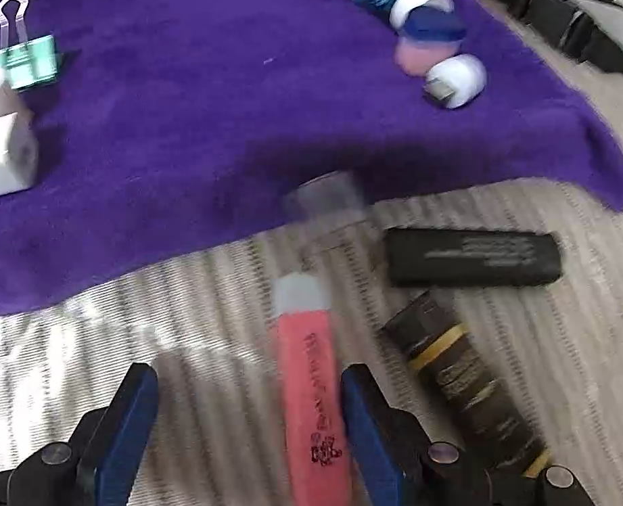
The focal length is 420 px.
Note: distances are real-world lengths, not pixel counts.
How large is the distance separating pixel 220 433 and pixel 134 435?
3.2 centimetres

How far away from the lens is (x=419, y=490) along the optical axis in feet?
0.23

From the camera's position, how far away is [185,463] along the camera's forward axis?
107mm

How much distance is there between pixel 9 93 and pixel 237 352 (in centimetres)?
14.8

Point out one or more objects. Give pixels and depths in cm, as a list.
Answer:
- gold-and-black tube [466, 393]: 12.0 cm
- pink tube [310, 406]: 11.1 cm
- purple towel [189, 82]: 17.8 cm

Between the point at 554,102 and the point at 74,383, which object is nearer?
the point at 74,383

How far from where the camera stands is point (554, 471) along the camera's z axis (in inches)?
2.68

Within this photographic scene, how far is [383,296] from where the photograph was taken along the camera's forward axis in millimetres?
143

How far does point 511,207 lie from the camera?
0.564 feet

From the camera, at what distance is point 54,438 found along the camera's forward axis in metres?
0.10

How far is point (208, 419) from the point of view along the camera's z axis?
0.12 meters

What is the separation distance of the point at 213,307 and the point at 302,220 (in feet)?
0.14

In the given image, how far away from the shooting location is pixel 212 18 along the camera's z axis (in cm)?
20.9

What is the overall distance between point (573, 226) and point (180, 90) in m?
0.20

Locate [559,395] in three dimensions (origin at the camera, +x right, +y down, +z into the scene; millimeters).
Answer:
(97, 52, 132)

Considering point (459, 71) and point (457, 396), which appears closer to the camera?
point (457, 396)

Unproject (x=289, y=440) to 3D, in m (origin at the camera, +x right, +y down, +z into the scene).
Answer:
(-0.005, 0.054, 0.111)
